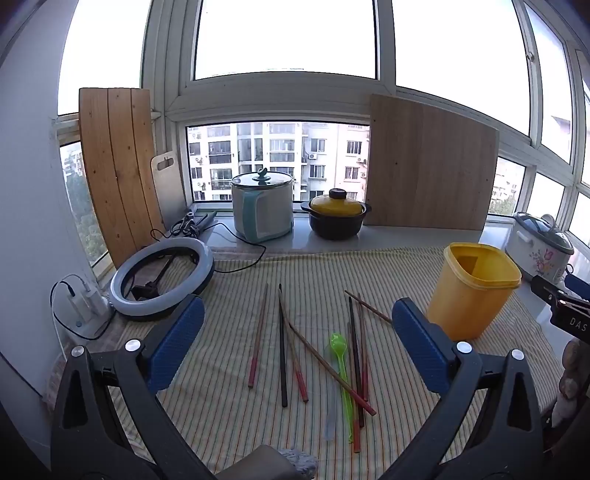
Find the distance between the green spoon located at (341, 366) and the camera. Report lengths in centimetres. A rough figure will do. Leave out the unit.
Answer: 27
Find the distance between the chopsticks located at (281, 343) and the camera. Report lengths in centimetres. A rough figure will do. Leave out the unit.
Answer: 31
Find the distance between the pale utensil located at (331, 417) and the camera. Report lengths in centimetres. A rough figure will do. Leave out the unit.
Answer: 21
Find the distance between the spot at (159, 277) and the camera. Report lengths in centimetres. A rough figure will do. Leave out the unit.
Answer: 41
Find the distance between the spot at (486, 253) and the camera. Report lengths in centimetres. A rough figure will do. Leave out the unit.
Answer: 31
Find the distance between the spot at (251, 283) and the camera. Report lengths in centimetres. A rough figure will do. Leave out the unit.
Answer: 44
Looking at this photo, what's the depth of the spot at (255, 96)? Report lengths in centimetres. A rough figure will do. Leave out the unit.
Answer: 58
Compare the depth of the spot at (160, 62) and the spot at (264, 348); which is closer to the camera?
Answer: spot at (264, 348)
